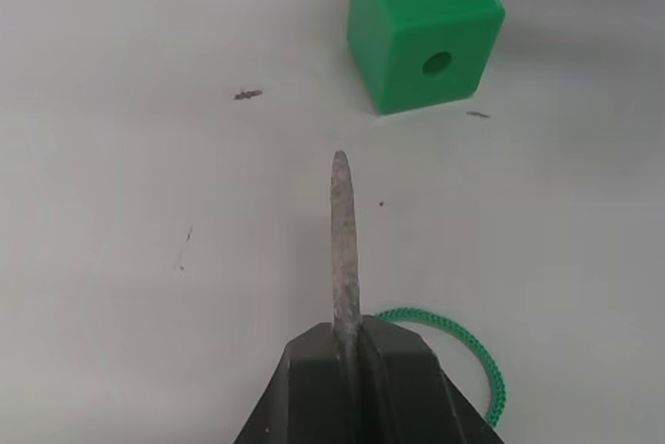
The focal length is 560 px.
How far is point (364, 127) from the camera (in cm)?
16.0
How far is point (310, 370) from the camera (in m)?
0.075
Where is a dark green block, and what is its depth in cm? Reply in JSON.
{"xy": [424, 29], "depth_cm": 13.6}
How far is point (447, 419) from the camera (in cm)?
6.7
